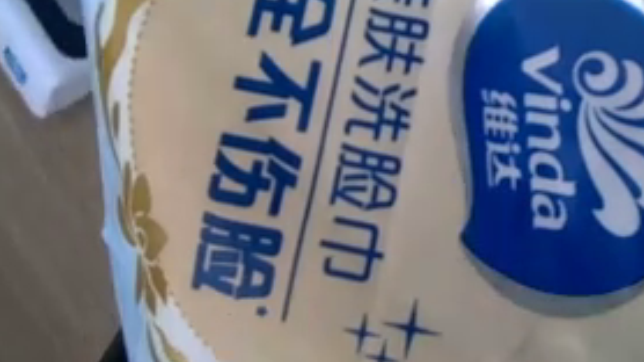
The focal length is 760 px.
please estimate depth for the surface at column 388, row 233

6.2 cm

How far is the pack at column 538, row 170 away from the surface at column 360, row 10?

1.9 cm

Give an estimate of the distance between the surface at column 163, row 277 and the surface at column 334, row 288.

1.6 cm

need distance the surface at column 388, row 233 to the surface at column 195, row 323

1.9 cm

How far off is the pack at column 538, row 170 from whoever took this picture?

5.9 cm

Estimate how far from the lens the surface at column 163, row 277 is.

6.8 cm

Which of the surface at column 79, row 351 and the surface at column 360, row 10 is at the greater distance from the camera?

the surface at column 79, row 351

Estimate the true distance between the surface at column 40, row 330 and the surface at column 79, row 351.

2.1 cm

